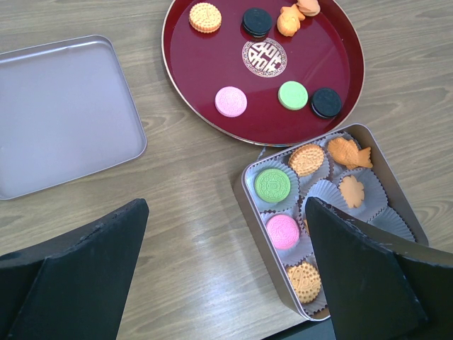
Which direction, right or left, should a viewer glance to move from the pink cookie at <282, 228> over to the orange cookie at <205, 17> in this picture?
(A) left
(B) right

(A)

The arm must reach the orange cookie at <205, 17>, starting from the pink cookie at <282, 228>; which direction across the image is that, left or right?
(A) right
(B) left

(B)

